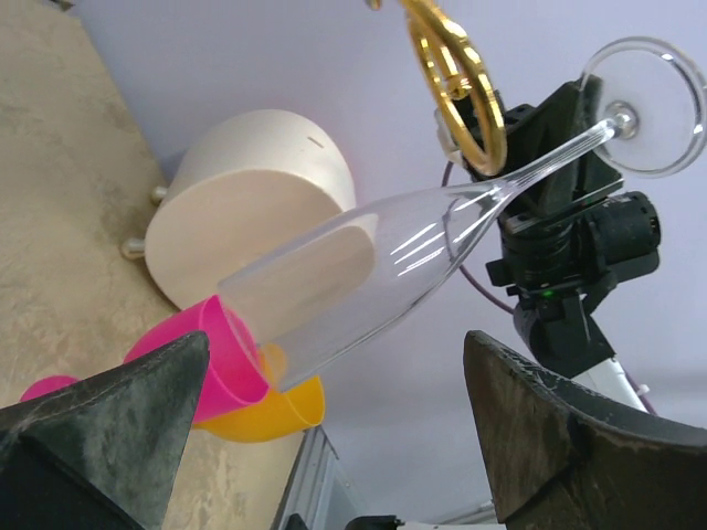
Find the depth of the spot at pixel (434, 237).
0.192 meters

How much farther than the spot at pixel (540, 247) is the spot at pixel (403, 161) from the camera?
0.296 meters

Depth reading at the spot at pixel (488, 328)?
0.682 meters

